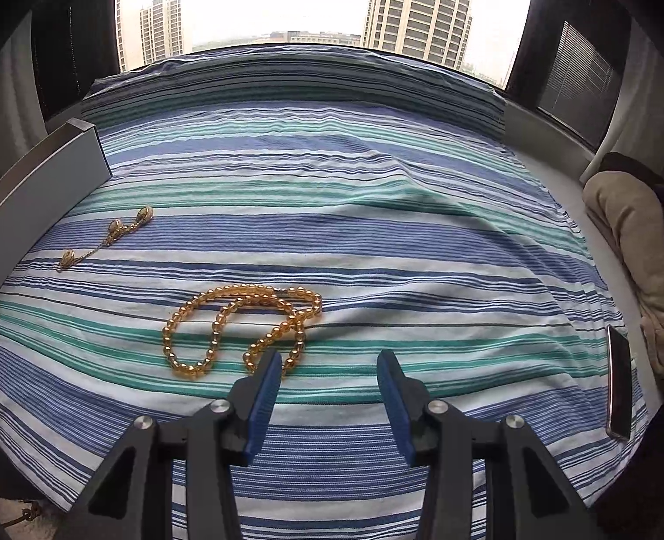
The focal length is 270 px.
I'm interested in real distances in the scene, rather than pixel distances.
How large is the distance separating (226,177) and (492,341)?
0.339 m

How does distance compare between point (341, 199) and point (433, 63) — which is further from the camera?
point (433, 63)

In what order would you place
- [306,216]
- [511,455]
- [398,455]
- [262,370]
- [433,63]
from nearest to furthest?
[511,455] < [262,370] < [398,455] < [306,216] < [433,63]

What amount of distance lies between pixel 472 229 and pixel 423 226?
66mm

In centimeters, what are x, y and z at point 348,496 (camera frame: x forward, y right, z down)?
(11.8, 1.0, 13.5)

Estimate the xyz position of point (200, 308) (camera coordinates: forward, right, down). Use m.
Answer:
(0.189, -0.102, 0.029)

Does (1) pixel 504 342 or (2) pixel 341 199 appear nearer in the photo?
(1) pixel 504 342

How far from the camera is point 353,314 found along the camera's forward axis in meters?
0.198

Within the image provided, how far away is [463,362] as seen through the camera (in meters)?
0.180

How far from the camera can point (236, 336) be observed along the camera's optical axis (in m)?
0.178

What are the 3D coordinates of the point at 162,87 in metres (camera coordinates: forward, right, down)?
(0.447, -0.411, -0.456)

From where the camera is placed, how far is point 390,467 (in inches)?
5.17

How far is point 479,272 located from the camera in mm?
243

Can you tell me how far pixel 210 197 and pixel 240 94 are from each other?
401 mm

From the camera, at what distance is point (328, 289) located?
213mm

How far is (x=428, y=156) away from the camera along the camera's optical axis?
386 millimetres

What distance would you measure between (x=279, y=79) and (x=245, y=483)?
670mm

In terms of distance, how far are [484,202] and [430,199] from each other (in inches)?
4.45

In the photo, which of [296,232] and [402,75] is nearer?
[296,232]

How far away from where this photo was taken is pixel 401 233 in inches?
10.37

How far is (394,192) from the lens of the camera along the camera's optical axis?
0.291 meters

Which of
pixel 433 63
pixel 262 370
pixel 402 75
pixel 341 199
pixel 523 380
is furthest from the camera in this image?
pixel 433 63

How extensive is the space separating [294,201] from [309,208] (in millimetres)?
21
